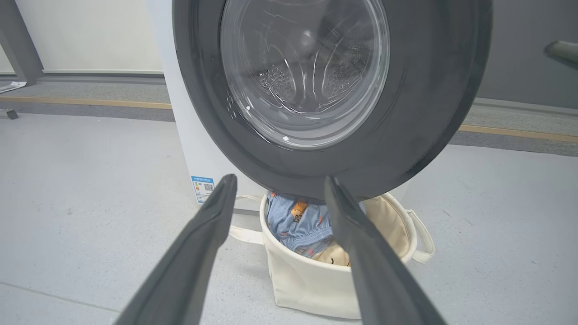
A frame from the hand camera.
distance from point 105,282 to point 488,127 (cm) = 168
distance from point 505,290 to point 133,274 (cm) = 96
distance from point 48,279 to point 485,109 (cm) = 208
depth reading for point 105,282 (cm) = 53
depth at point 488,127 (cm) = 112
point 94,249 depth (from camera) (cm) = 60
